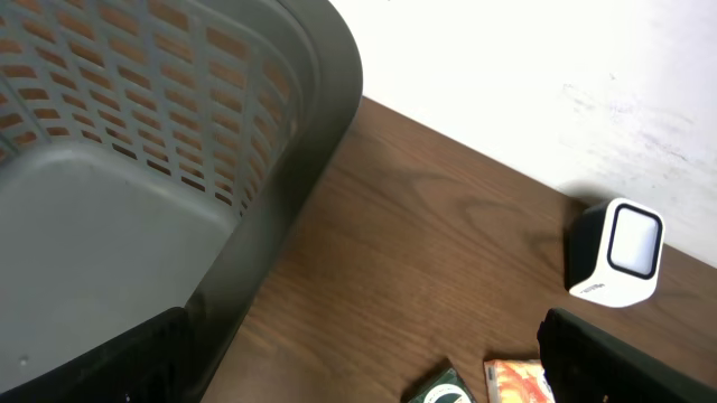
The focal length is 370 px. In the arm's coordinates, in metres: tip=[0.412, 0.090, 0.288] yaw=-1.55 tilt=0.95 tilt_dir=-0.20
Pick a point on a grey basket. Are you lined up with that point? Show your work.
Grey basket: pixel (180, 101)
Where the gripper would land if lowered straight down: (269, 368)
Error right in the image ≈ -0.094 m
Error up in the image ≈ 0.167 m
Image right, in the arm's axes = (cos(yaw), sin(yaw)) = (cos(-1.55), sin(-1.55)) = (0.021, -1.000)
Image up, in the arm's axes = (-sin(yaw), cos(yaw)) = (1.000, 0.021)
Move = error right × image right + error up × image up = -0.094 × (0.021, -1.000) + 0.167 × (1.000, 0.021) = (0.165, 0.098) m
Goal = tip + move = (0.412, 0.090) + (0.165, 0.098) = (0.577, 0.188) m
Length of the move = √(0.165² + 0.098²) = 0.192 m
Lined up (within 0.02 m)? 0.192 ≥ 0.02, so no
